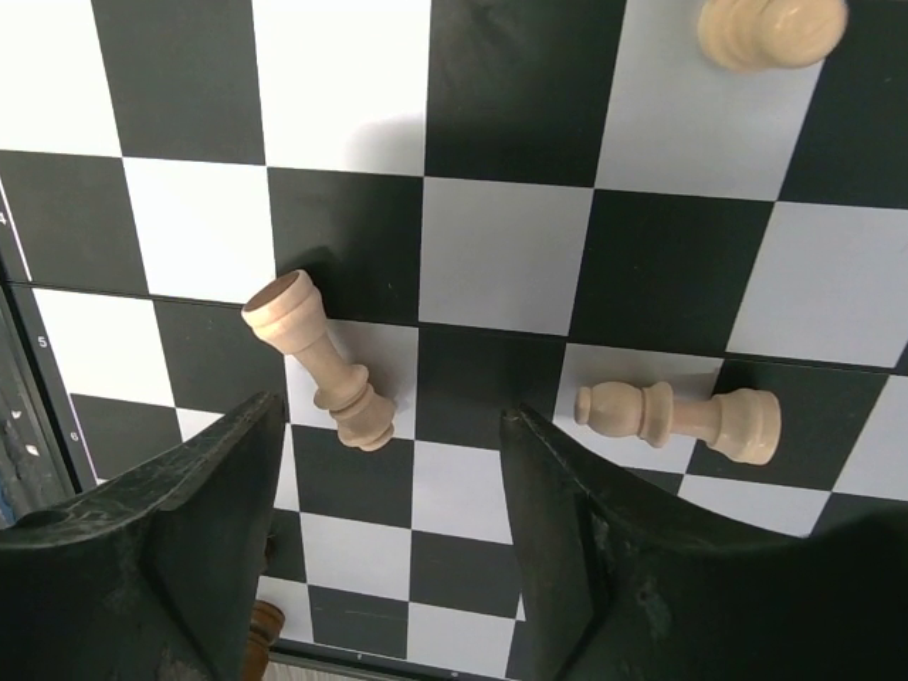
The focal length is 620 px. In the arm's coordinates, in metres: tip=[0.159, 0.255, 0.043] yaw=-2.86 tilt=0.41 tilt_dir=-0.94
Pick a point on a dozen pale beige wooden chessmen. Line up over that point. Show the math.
Dozen pale beige wooden chessmen: pixel (284, 311)
Spot straight below the gripper: (395, 384)
Gap right in the image: about -0.023 m
Gap up in the image: about 0.026 m
Image right, in the arm's axes = (cos(yaw), sin(yaw)) = (cos(-2.86), sin(-2.86)) = (-0.961, -0.278)
Image up, in the arm's axes = (-sin(yaw), cos(yaw)) = (0.278, -0.961)
Move = gap right * image right + gap up * image up = -0.023 * (-0.961, -0.278) + 0.026 * (0.278, -0.961) = (0.029, -0.019) m
Goal = tip + move = (0.159, 0.255) + (0.029, -0.019) = (0.188, 0.236) m
Length of the move = sqrt(0.029^2 + (-0.019)^2) = 0.035 m
Lined up already (within 0.02 m)? 0.035 >= 0.02, so no
